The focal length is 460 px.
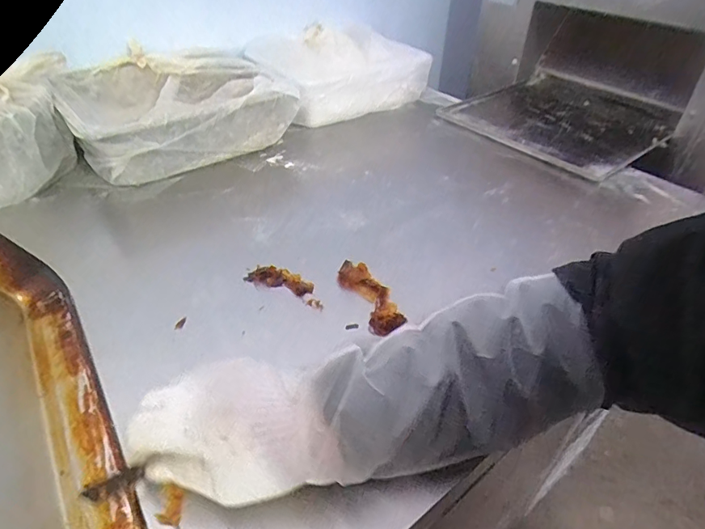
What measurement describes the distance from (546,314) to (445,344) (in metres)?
0.084

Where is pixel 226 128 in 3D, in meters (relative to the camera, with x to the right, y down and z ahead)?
(-0.187, -0.203, 0.690)

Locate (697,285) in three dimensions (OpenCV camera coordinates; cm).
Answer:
(23.5, 1.5, 31.7)

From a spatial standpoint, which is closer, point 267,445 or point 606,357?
point 267,445

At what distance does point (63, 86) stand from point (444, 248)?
0.630 metres

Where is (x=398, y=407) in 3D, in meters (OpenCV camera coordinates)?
(0.031, 0.098, 0.317)

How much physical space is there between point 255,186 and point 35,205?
1.000 feet

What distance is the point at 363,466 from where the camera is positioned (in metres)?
0.316

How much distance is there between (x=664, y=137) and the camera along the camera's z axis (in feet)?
2.728

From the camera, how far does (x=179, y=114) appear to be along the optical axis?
65.5cm

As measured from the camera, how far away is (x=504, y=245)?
22.55 inches

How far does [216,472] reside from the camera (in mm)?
313

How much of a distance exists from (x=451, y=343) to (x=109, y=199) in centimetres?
55.4

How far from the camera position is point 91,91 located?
74.3 centimetres

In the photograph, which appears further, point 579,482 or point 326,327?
point 579,482

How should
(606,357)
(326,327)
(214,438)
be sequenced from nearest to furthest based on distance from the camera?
(214,438) < (606,357) < (326,327)

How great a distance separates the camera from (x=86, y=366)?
42.1 centimetres

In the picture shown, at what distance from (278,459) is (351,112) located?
721mm

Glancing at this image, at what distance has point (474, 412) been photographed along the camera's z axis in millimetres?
338

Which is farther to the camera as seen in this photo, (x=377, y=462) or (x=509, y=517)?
(x=509, y=517)

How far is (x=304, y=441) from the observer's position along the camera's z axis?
1.028 feet

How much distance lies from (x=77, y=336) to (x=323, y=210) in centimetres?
33.7

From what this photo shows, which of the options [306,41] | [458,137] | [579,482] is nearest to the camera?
[458,137]
